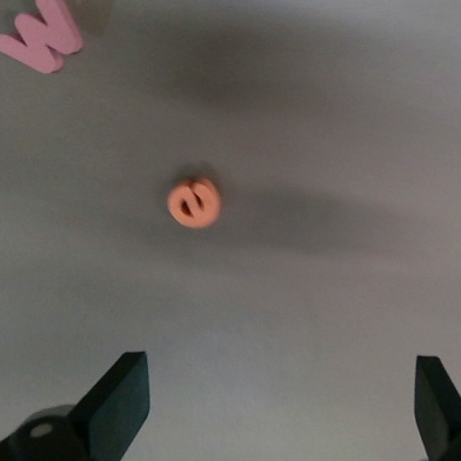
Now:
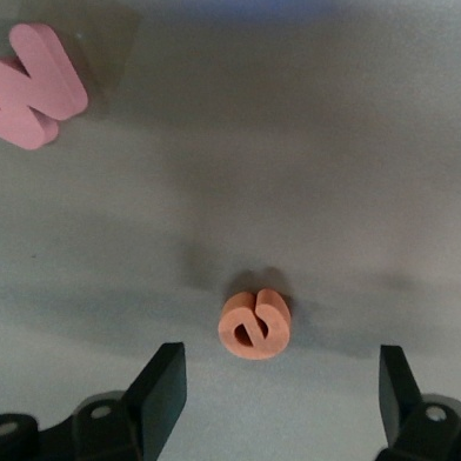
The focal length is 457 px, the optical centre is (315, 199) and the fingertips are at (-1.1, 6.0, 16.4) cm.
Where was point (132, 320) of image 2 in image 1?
[106, 199]
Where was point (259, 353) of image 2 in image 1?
[197, 222]
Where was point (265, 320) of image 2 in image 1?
[201, 198]
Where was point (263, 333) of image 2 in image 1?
[199, 207]
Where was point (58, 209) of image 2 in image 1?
[61, 115]
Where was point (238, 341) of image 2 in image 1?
[181, 212]
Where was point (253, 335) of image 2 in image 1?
[192, 208]
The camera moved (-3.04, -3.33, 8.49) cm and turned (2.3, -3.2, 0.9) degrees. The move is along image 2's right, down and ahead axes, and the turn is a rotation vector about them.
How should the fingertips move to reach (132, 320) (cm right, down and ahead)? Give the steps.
Match in image 1: (106, 199)
Lens distortion: small
Corrected for the turn = (106, 199) rotated by (-2.3, 3.2, -0.9) degrees = (136, 220)
Parallax in y = 220 - 320 = -100 px
Pixels from centre = 220 - 199 = 21 px
Depth = (focal length × move down - pixels from centre × move ahead) / parallax = (457 × (-3.33) - 21 × 8.49) / (-100) = (-1521.81 - 178.29) / (-100) = -1700.1 / (-100) = 17.0 cm
Right of the camera = (x - centre x) × depth / focal length = (132 - 315) × 17.0 / 457 = -6.8 cm
Down from the camera = (y - centre y) × depth / focal length = (320 - 199) × 17.0 / 457 = 4.5 cm
Offset = (right, down, depth) - fingertips = (-6.8, 4.5, 17.0) - (-1.1, 6.0, 16.4) = (-5.7, -1.5, 0.6) cm
Would closing now pinch that exact spot? no
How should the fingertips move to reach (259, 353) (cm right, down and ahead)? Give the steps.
Match in image 1: (197, 222)
Lens distortion: small
Corrected for the turn = (197, 222) rotated by (-2.3, 3.2, -0.9) degrees = (224, 242)
Parallax in y = 242 - 353 = -111 px
Pixels from centre = 242 - 199 = 43 px
Depth = (focal length × move down - pixels from centre × move ahead) / parallax = (457 × (-3.33) - 43 × 8.49) / (-111) = (-1521.81 - 365.07) / (-111) = -1886.88 / (-111) = 17.0 cm
Right of the camera = (x - centre x) × depth / focal length = (259 - 315) × 17.0 / 457 = -2.1 cm
Down from the camera = (y - centre y) × depth / focal length = (353 - 199) × 17.0 / 457 = 5.7 cm
Offset = (right, down, depth) - fingertips = (-2.1, 5.7, 17.0) - (-1.1, 6.0, 16.4) = (-1.0, -0.3, 0.6) cm
Would closing now pinch that exact spot? maybe
